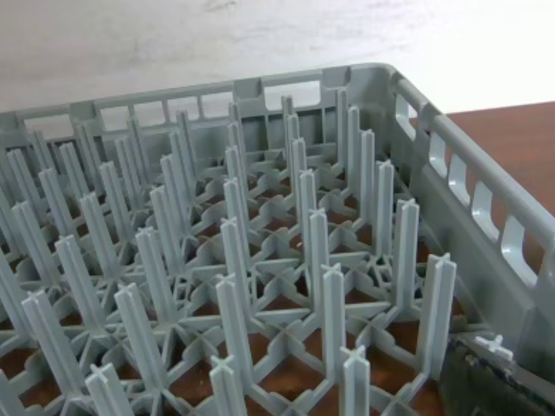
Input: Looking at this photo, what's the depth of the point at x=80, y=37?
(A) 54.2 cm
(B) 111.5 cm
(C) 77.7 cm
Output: A
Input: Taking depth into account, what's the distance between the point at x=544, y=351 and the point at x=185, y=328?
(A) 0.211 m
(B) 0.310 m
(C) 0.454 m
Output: A
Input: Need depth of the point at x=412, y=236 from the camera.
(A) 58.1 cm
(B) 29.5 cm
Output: B
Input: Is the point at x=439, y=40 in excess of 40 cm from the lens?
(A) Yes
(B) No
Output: A
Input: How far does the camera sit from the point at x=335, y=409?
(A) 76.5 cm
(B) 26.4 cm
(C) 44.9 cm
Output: B
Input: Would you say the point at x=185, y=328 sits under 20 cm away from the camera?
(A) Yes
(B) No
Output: B
